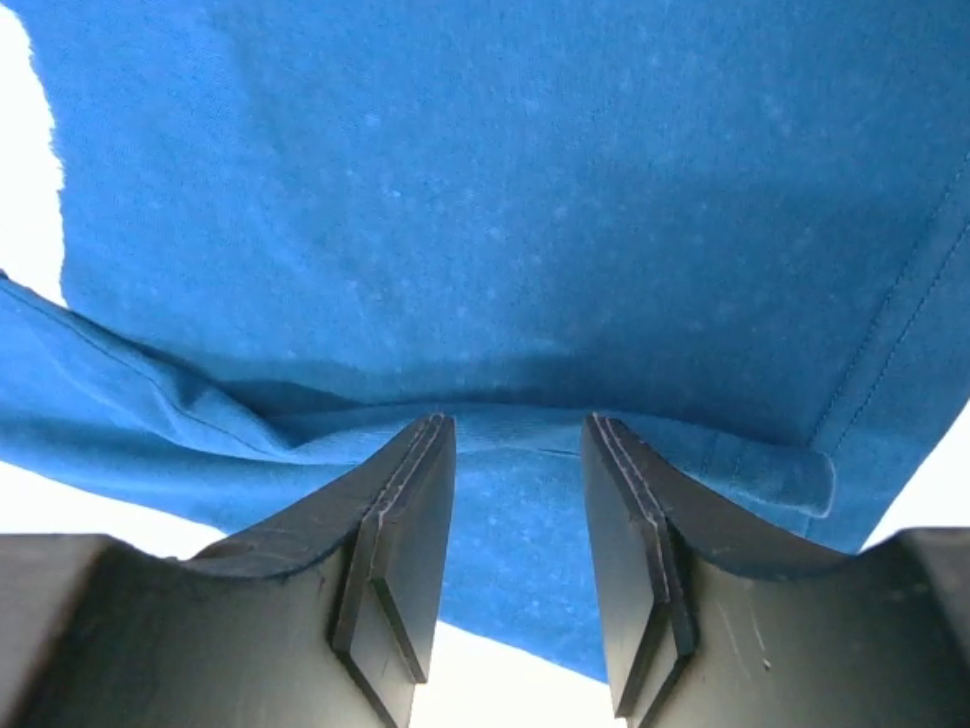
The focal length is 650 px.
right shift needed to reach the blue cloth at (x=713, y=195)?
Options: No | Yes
Yes
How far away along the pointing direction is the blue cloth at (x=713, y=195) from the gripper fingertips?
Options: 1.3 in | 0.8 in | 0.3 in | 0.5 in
1.3 in
